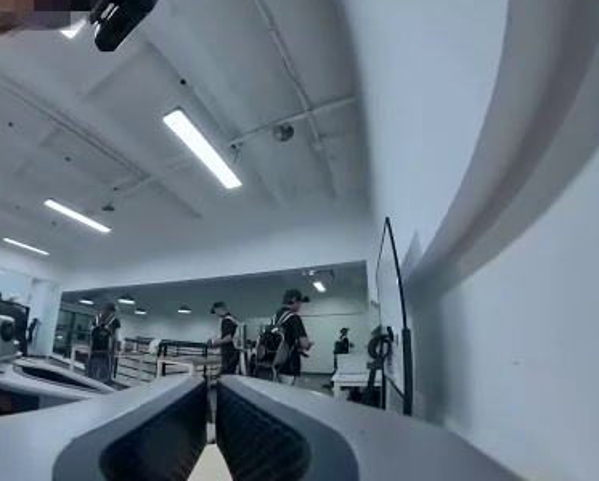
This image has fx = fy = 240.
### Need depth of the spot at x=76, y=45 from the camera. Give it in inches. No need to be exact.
approx. 48 in

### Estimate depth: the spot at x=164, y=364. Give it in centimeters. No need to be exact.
approx. 342 cm

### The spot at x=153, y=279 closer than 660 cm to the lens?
yep

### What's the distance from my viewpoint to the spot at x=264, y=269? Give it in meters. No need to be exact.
approx. 3.66 m

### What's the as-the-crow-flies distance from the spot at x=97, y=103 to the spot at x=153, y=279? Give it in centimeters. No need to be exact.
approx. 325 cm

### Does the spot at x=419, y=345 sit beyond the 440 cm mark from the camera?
nope

